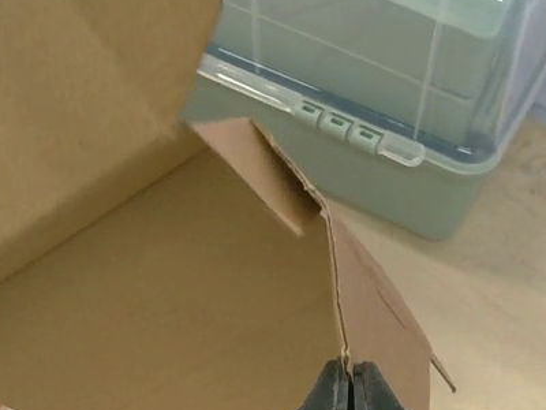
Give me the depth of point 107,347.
Around 26 centimeters.
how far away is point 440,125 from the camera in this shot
Around 33 centimeters.
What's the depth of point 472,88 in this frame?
Around 31 centimeters.
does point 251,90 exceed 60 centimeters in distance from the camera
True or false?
False.
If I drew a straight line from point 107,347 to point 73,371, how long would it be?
Around 2 centimeters.
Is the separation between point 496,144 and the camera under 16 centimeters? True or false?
False.
